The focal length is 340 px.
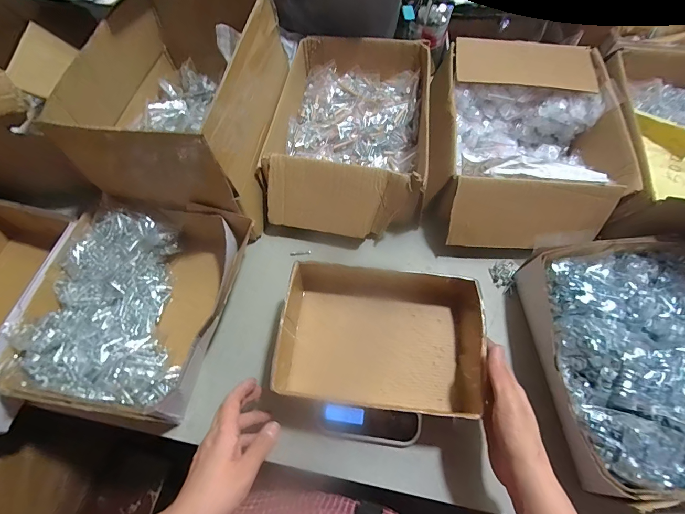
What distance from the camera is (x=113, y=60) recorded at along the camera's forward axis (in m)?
0.505

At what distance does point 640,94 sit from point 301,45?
2.057ft

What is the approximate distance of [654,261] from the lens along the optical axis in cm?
47.7

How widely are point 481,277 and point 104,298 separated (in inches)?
22.92

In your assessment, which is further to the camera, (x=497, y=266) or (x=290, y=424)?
(x=497, y=266)

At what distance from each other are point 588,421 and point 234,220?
1.737 feet

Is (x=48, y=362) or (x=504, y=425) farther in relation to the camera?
(x=48, y=362)

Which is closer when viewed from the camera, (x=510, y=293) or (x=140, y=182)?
(x=510, y=293)

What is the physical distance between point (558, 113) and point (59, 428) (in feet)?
3.488

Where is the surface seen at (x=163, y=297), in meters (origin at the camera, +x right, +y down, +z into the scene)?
(-0.286, 0.065, 0.549)

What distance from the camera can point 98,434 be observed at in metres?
0.726

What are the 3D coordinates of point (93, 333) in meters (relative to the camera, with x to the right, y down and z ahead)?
(-0.348, 0.107, 0.480)

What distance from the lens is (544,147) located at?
613 millimetres

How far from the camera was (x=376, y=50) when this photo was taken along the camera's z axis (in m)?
0.648

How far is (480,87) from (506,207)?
0.221 meters

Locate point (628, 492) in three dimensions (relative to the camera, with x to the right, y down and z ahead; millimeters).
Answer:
(304, 251, 365)

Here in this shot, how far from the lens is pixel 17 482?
55.5 centimetres

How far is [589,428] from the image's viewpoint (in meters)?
0.388

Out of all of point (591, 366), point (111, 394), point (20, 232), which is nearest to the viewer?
point (591, 366)

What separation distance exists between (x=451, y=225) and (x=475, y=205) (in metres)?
0.046

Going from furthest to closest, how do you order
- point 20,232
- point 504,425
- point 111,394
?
1. point 20,232
2. point 111,394
3. point 504,425

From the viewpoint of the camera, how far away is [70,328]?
46.3 cm

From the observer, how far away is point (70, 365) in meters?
0.445
